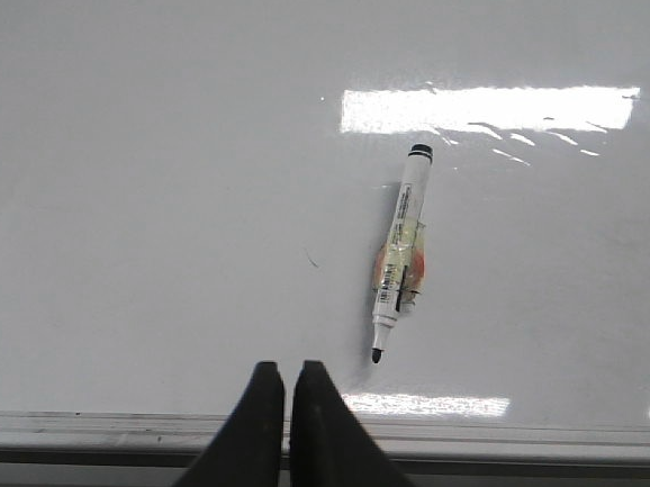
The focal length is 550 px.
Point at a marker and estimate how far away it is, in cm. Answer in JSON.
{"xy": [406, 226], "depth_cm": 33.2}
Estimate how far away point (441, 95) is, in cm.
39.5
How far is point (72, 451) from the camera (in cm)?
30.4
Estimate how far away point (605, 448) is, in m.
0.32
